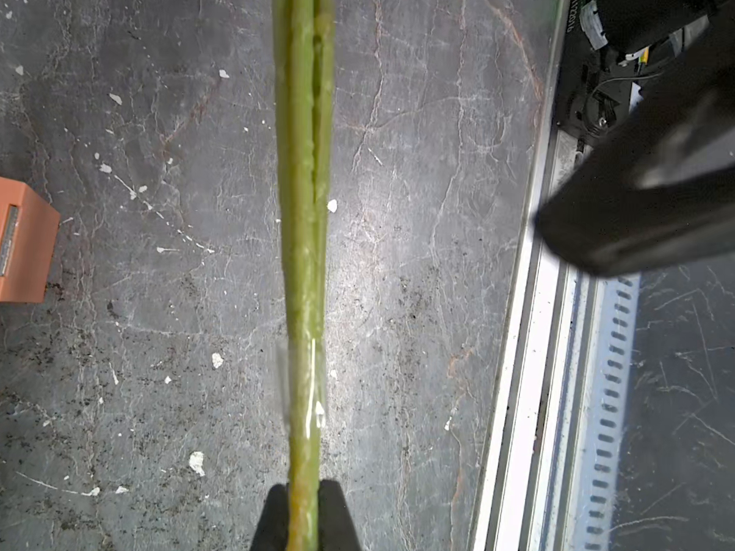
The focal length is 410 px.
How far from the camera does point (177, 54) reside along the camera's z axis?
221mm

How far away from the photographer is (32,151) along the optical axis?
0.602ft

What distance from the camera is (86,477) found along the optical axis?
0.185 m

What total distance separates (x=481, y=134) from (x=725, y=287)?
11.80 inches

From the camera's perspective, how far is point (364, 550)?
0.832 ft

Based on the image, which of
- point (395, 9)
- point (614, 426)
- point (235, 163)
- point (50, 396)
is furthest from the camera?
point (614, 426)

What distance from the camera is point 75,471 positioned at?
0.183 metres

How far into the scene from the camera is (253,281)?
0.761ft

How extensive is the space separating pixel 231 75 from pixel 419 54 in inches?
5.40

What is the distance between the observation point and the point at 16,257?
0.462 feet

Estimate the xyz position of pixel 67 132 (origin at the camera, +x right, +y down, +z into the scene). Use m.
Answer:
(-0.155, -0.070, 0.192)

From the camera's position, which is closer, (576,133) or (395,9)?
(395,9)

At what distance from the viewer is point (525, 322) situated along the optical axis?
328 millimetres

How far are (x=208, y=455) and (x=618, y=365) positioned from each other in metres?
0.327

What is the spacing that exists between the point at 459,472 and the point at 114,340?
234 millimetres

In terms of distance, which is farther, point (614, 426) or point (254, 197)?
point (614, 426)

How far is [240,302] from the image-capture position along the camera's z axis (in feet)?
0.746

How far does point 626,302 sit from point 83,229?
1.330 ft

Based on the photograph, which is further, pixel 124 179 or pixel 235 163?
pixel 235 163

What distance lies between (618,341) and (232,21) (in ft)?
1.203

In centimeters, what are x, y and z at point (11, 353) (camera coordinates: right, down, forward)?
(-17.2, 3.5, 17.4)

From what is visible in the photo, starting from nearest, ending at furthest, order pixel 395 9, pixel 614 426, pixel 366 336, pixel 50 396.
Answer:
1. pixel 50 396
2. pixel 366 336
3. pixel 395 9
4. pixel 614 426

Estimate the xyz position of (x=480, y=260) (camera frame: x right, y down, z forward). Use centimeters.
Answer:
(7.8, -1.0, 31.2)
